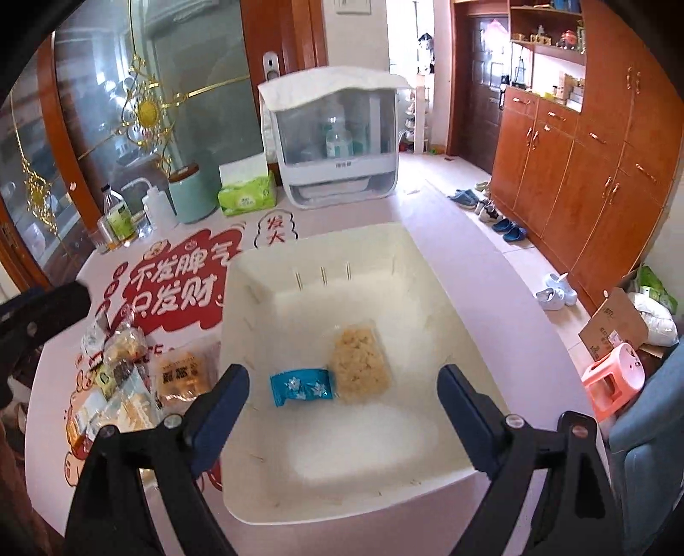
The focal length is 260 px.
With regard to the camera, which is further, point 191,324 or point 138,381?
point 191,324

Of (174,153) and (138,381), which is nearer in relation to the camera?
(138,381)

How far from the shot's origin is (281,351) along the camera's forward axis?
325mm

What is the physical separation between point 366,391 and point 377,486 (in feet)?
0.344

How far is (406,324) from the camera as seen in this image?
33.7 cm

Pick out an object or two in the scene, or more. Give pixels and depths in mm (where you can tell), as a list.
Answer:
- orange biscuit pack (181,376): 258 mm
- white bin (316,252): 352 mm
- blue snack packet (301,385): 267 mm
- pink stool (615,376)

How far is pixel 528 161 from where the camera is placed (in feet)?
4.256

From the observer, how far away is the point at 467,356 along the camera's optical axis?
0.231m

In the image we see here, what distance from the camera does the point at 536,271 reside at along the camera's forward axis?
1347 mm

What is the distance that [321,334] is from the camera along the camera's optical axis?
0.339 metres

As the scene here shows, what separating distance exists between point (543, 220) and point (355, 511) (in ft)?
6.373

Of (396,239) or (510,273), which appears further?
(510,273)

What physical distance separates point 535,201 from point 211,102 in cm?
191.1

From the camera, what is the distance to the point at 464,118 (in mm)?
2295

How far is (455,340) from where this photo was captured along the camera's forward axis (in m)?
0.250

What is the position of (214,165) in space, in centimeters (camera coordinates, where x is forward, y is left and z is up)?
(59.4, 35.4, 35.5)

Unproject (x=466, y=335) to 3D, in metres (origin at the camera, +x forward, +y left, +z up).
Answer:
(0.229, -0.118, -0.039)

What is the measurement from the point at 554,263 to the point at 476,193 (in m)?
0.956
